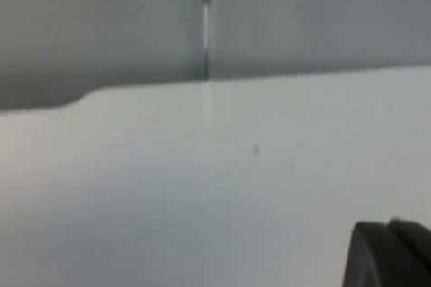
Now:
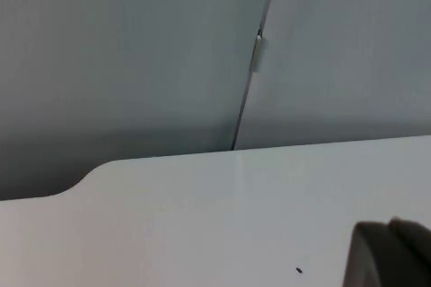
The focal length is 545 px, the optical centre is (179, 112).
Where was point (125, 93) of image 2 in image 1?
[115, 25]
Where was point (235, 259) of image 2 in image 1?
[203, 145]
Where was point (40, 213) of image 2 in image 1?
[45, 120]
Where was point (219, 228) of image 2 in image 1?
[191, 127]
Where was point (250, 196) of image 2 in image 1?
[218, 107]
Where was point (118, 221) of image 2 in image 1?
[107, 124]
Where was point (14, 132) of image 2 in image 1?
[27, 67]
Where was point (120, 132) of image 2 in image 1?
[113, 69]
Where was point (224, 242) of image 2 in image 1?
[195, 135]
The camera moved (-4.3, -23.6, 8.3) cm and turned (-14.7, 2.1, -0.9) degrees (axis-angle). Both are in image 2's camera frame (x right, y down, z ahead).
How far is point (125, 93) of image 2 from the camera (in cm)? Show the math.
In image 1: (115, 25)
Lens distortion: small
Corrected for the turn = (115, 25) rotated by (14.7, -2.1, 0.9) degrees = (91, -130)
Parallax in y = -130 - 93 = -223 px
Pixels from centre = -130 - 112 = -242 px
Depth = (focal length · move down - pixels from centre · move ahead) / parallax = (545 · (-23.6) - (-242) · 8.3) / (-223) = (-12862 - (-2008.6)) / (-223) = -10853.4 / (-223) = 48.7 cm
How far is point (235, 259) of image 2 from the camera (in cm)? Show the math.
In image 1: (203, 145)
Lens distortion: small
Corrected for the turn = (203, 145) rotated by (14.7, -2.1, 0.9) degrees = (184, 4)
Parallax in y = 4 - 259 = -255 px
Pixels from centre = 4 - 112 = -108 px
Depth = (focal length · move down - pixels from centre · move ahead) / parallax = (545 · (-23.6) - (-108) · 8.3) / (-255) = (-12862 - (-896.4)) / (-255) = -11965.6 / (-255) = 46.9 cm
